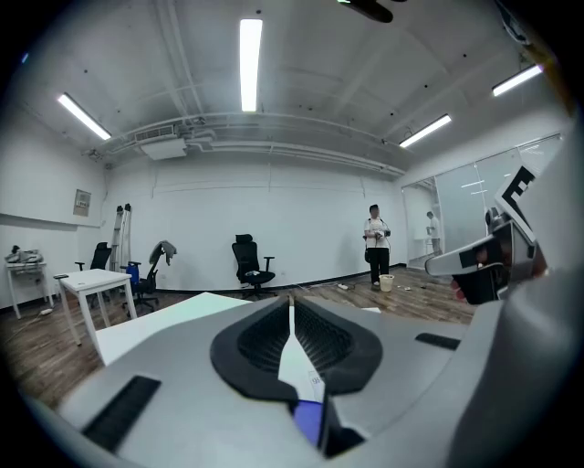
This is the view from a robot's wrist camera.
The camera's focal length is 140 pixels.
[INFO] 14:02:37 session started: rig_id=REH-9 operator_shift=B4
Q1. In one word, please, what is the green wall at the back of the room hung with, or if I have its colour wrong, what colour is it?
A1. White

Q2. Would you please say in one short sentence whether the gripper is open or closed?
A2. The gripper appears to be closed on a slim white and blue item.

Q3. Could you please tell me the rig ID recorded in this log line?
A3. The rig ID is REH-9.

Q4. How far off is the person near (377, 241) from whoever took this picture? Tell me briefly.
A4. The person near (377, 241) is at a depth of 2.40 metres.

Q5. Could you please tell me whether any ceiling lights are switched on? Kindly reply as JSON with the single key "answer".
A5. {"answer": "yes"}

